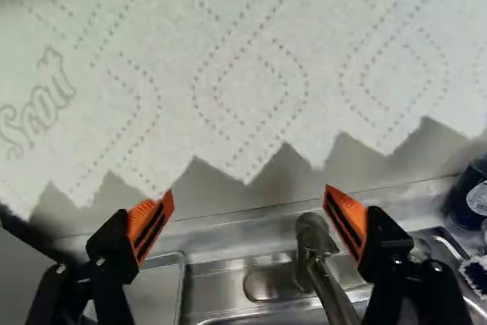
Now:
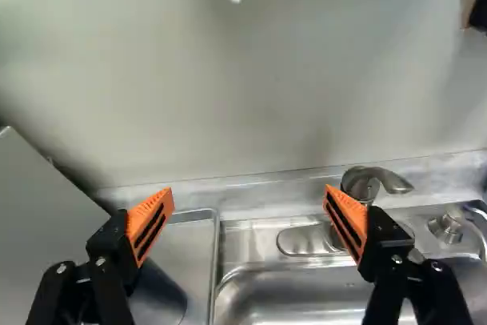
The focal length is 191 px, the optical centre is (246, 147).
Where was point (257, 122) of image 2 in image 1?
[214, 167]
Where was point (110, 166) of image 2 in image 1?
[64, 217]
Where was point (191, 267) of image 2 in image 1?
[153, 323]
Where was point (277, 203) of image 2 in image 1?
[245, 242]
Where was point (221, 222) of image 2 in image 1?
[188, 266]
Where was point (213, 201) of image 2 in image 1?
[178, 245]
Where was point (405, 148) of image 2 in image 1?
[362, 181]
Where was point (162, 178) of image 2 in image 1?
hidden
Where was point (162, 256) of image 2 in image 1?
hidden
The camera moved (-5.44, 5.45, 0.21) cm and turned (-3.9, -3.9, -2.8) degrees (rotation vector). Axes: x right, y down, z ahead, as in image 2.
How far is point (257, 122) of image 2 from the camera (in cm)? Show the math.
Same point in image 1: (214, 167)
Lens distortion: small
Without the rotation = (214, 167) rotated by (3.9, 3.9, 2.8) degrees = (227, 153)
Shift in y = 153 − 122 = 31 px
Pixels from centre = 153 − 147 = 6 px
Depth = (focal length × move down − pixels from centre × move ahead) ÷ shift = (191 × 5.45 − 6 × 0.21) ÷ 31 = (1040.95 − 1.26) ÷ 31 = 1039.69 ÷ 31 = 33.5 cm
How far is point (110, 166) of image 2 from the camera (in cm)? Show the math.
Same point in image 1: (64, 217)
Lens distortion: small
Without the rotation = (64, 217) rotated by (3.9, 3.9, 2.8) degrees = (88, 191)
Shift in y = 191 − 166 = 25 px
Pixels from centre = 191 − 147 = 44 px
Depth = (focal length × move down − pixels from centre × move ahead) ÷ shift = (191 × 5.45 − 44 × 0.21) ÷ 25 = (1040.95 − 9.24) ÷ 25 = 1031.71 ÷ 25 = 41.3 cm
